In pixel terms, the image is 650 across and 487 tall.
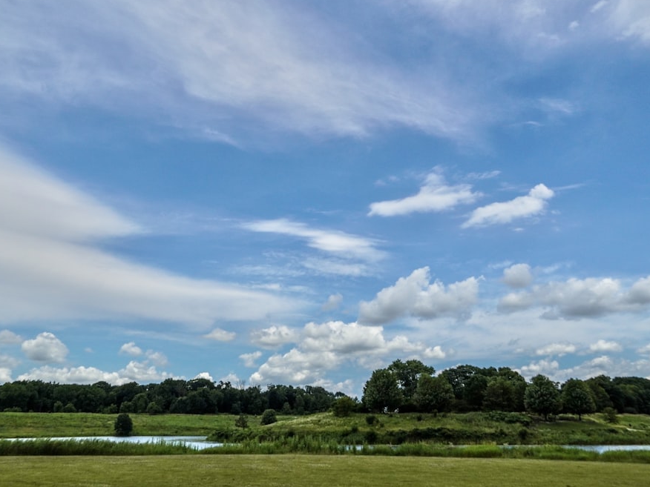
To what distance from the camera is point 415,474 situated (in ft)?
81.4

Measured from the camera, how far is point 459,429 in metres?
76.0

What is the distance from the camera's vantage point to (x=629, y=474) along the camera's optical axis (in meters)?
26.0

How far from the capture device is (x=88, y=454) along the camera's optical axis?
3484 centimetres

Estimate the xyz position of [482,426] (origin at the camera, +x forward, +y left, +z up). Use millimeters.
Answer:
(78565, -26002, -30490)

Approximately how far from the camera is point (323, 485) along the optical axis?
2055 centimetres

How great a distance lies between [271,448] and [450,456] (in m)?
15.5

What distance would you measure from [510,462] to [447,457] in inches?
259

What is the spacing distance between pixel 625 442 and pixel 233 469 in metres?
73.5

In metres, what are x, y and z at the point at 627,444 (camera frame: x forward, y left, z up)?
(73.14, -46.19, -30.95)

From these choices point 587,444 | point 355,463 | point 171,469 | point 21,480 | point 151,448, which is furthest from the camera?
point 587,444

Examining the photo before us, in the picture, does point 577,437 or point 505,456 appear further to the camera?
point 577,437

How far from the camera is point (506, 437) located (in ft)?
241

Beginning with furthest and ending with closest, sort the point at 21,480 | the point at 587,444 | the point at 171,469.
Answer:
the point at 587,444
the point at 171,469
the point at 21,480

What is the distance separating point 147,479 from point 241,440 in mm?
58841

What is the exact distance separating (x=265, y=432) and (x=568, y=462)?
177 feet

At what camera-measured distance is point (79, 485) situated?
19.6m

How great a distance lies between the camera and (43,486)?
19498 mm

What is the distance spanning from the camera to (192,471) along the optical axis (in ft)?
80.7

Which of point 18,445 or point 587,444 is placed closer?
point 18,445

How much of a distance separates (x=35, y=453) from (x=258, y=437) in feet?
143

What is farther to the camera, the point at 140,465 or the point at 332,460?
the point at 332,460

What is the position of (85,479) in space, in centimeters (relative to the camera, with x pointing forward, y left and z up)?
(2114, 1083, -1076)
